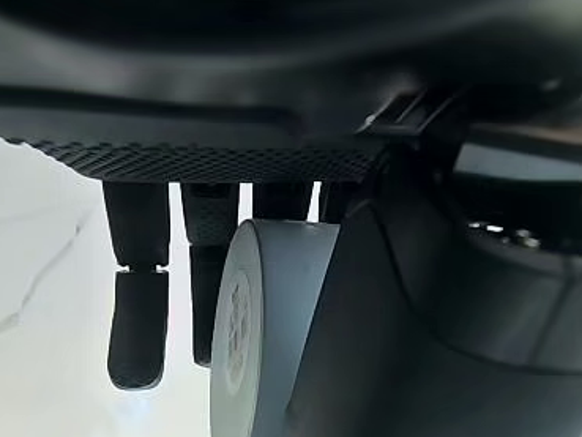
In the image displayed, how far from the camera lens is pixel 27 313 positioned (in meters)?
0.682

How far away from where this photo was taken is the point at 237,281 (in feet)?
0.425

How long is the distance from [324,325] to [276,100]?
0.035 meters

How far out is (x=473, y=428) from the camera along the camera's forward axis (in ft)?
0.196

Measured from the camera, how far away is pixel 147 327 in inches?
6.02

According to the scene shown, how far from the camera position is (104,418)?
684 mm

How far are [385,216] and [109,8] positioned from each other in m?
0.040

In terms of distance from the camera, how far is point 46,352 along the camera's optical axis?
677mm

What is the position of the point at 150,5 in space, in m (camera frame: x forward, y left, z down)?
(0.051, 0.015, -0.022)

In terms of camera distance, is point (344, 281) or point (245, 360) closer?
point (344, 281)

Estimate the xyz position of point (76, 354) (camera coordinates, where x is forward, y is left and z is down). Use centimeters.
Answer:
(69.6, 33.4, 21.1)

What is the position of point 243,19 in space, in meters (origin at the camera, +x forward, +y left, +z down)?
(0.053, 0.005, -0.021)

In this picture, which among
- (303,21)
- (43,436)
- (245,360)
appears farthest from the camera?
(43,436)

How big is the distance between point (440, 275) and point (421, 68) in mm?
24

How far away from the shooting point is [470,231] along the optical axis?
0.054 metres

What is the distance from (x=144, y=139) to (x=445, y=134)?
4.2 centimetres

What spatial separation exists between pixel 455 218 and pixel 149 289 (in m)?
0.122

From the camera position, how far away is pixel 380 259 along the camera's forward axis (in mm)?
63

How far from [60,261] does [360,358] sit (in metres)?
0.770

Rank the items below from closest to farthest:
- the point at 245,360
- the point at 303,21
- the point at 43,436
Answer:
the point at 303,21
the point at 245,360
the point at 43,436

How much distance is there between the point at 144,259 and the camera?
0.504 feet

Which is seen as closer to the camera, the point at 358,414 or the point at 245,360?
the point at 358,414
